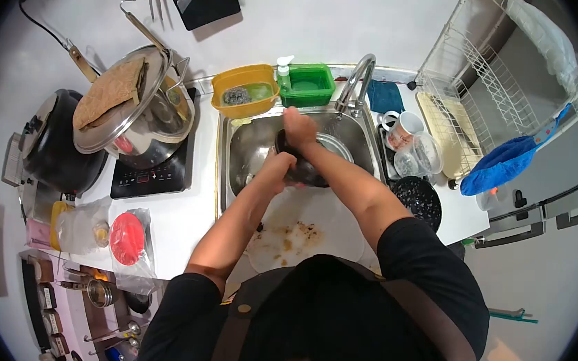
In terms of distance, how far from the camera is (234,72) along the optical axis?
22.34 inches

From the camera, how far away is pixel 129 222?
452 mm

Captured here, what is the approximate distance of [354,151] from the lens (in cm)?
64.7

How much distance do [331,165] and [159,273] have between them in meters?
0.515

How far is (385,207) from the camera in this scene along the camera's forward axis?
29.7 centimetres

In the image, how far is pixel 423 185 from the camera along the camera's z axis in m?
0.481

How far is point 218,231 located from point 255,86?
46.6cm

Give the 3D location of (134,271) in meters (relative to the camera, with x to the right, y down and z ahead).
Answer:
(-0.426, 0.254, 0.431)

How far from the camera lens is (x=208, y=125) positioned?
0.597m

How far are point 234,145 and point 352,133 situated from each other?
1.207ft

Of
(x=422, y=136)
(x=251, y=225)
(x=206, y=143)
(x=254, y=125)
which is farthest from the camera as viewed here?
(x=254, y=125)

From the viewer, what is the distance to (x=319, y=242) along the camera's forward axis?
0.484 metres

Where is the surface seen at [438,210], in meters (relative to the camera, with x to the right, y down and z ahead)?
(0.394, 0.078, 0.452)

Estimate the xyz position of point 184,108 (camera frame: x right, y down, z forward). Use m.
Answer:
(-0.290, -0.201, 0.513)

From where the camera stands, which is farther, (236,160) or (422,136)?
(236,160)

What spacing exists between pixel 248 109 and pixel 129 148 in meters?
0.382

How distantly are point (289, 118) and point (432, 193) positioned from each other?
0.421 m

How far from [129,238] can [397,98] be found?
3.086 ft

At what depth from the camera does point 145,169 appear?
49.7 cm

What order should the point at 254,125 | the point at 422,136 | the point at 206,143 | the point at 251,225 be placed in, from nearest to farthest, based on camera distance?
1. the point at 251,225
2. the point at 422,136
3. the point at 206,143
4. the point at 254,125

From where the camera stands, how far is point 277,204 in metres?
0.512

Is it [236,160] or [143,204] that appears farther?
[236,160]
